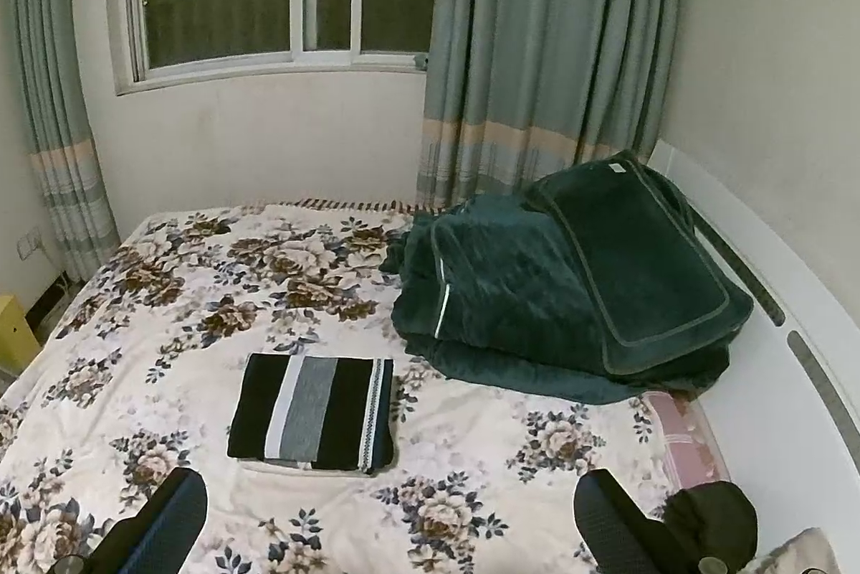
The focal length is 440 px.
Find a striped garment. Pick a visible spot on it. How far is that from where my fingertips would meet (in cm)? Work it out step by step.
Where the fingertips would meet: at (389, 463), depth ≈ 12.9 cm
Striped garment: at (307, 412), depth ≈ 77.8 cm
Forward = object depth − fingertip depth = 77.8 − 12.9 = 64.9 cm
Right of the fingertips ≈ -14.1 cm
Down from the fingertips ≈ 9.1 cm
Total distance = √(forward² + right² + down²) = √(64.9² + (-14.1)² + 9.1²) = 67.0 cm
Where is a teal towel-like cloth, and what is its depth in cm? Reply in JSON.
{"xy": [581, 289], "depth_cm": 91.3}
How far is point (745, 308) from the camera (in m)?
0.729
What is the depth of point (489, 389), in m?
0.941
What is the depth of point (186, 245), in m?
1.315
